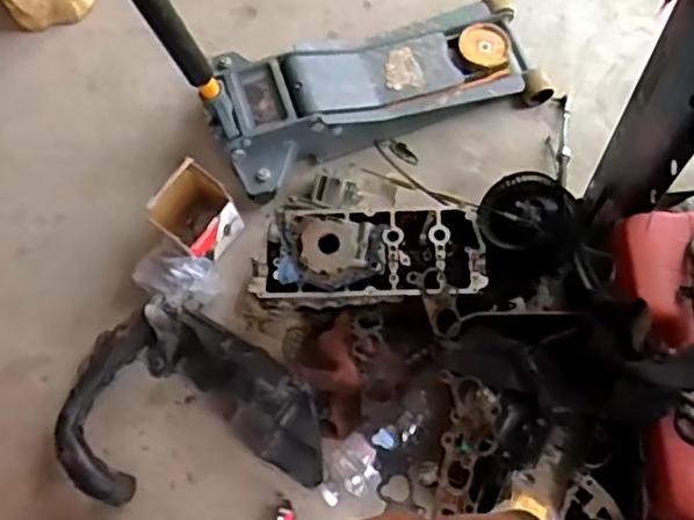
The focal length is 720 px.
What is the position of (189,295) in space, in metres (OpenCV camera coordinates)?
(-0.282, 0.063, 1.298)

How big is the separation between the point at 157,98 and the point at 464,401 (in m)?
0.906

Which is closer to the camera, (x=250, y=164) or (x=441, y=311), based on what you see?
(x=441, y=311)

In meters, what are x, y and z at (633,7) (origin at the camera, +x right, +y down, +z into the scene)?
(0.604, -0.533, 1.530)

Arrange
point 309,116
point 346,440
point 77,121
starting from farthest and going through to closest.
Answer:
point 77,121
point 309,116
point 346,440

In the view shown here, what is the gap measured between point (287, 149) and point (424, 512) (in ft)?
2.276

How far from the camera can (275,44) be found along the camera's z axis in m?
1.613

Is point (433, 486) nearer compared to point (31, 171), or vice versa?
point (433, 486)

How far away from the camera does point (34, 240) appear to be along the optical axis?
144.9 cm

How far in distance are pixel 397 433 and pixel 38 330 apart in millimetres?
840

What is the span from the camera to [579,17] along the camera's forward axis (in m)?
1.583

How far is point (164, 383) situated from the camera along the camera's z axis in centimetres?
132.8

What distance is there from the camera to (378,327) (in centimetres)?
130.3

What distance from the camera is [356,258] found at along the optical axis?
124.6 centimetres

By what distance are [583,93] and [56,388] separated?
1191 mm

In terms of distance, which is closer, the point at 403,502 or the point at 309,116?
the point at 403,502

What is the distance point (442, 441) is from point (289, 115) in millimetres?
649

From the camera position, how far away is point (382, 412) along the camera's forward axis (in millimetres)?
1199

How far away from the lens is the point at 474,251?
128.1 centimetres

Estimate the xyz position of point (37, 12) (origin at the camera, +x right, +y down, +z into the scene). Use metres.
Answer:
(-0.678, -0.543, 1.588)

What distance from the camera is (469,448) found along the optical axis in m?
1.111

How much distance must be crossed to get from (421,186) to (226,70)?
44.1cm

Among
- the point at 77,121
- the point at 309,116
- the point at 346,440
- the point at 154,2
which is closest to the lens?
the point at 154,2
